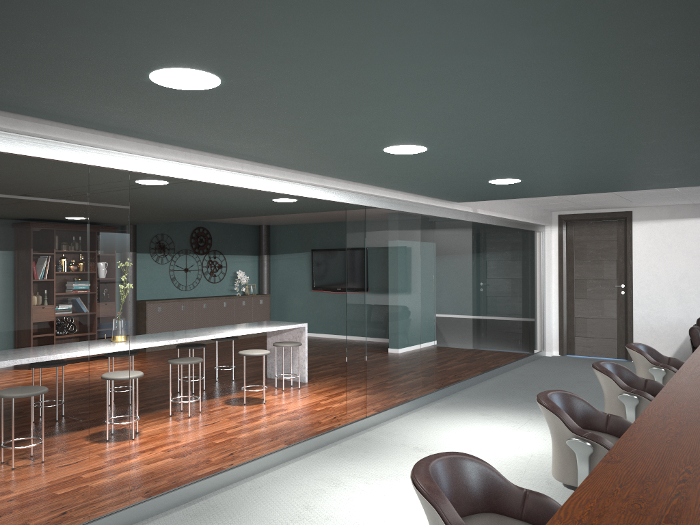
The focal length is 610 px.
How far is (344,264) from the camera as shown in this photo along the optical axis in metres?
11.3

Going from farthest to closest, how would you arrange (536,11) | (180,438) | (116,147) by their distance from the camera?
(180,438) > (116,147) > (536,11)

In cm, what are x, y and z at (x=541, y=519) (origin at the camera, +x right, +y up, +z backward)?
(59, -80, -188)

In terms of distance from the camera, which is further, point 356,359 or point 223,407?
point 223,407

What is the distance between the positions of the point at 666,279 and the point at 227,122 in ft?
24.6

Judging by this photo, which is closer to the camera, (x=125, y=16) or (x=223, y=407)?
(x=125, y=16)

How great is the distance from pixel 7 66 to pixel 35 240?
1024mm

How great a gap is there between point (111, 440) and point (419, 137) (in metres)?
2.24

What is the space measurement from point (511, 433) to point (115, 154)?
3678 millimetres

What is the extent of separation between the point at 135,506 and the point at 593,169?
141 inches

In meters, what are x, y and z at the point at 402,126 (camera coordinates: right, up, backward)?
(0.25, 0.65, -2.90)

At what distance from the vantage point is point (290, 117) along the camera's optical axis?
2.72m

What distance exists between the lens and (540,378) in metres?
7.37

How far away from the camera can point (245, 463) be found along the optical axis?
392 cm

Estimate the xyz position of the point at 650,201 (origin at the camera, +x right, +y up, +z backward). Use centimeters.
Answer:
(386, 79, -779)

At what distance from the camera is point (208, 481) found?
3.65 metres

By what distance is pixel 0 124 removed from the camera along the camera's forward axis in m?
2.60

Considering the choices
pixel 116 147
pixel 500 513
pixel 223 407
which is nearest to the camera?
pixel 500 513

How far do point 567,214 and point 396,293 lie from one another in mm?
4685

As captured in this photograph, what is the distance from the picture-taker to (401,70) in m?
2.06

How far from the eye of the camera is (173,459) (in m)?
4.30

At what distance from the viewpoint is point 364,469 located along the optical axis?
13.3 ft

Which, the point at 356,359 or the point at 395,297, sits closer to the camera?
the point at 356,359
